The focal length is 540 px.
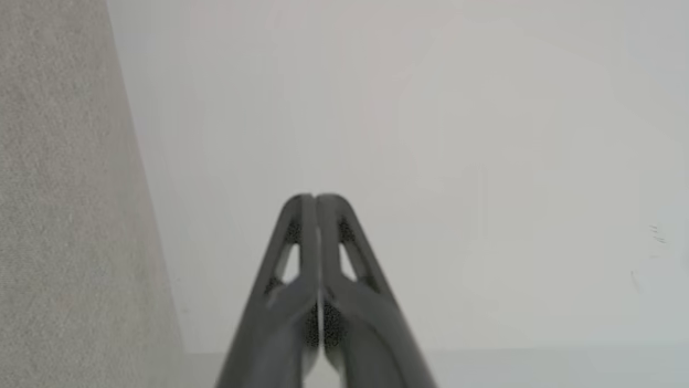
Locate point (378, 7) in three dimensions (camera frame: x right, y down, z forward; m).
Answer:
(0.037, -0.202, 0.572)

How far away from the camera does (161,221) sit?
74.9 cm

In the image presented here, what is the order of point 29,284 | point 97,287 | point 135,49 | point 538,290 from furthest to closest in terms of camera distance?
point 538,290 → point 135,49 → point 97,287 → point 29,284

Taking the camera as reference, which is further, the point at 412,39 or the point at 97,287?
the point at 412,39

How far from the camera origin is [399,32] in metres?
0.590

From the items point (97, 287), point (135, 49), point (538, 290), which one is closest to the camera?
point (97, 287)

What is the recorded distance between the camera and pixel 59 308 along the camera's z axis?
11.72 inches

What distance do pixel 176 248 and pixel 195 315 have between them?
143 millimetres

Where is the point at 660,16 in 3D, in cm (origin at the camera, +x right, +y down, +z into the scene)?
(33.2, -18.7, 56.4)

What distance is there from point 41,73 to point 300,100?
387mm

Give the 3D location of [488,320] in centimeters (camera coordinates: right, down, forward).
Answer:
(21.1, 18.1, 84.1)

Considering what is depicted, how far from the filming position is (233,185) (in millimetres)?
717

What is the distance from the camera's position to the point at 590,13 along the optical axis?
57.6 centimetres

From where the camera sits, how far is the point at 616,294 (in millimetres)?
791

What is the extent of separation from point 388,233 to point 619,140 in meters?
0.309

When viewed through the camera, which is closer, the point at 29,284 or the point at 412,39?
the point at 29,284

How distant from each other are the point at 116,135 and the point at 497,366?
766 mm

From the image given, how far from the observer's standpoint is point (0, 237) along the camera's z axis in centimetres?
24.0

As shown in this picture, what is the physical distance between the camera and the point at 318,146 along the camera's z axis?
68.0 cm

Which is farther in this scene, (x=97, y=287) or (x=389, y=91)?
(x=389, y=91)

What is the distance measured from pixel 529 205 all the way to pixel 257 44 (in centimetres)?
40.1

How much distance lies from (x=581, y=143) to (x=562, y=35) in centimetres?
13.6

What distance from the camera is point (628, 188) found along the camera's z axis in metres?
0.695
